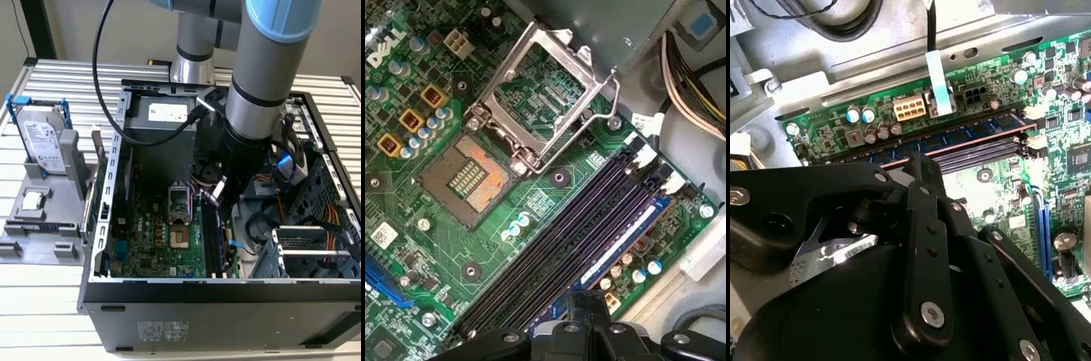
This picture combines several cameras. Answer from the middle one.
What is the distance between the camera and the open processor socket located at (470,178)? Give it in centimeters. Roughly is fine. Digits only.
22
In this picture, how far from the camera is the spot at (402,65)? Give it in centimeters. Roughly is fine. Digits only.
21
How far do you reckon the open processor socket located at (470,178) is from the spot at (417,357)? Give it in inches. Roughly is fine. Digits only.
4
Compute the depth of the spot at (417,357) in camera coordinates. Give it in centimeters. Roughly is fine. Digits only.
22
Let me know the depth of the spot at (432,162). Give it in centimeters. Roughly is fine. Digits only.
21
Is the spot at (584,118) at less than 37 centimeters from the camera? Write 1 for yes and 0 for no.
1
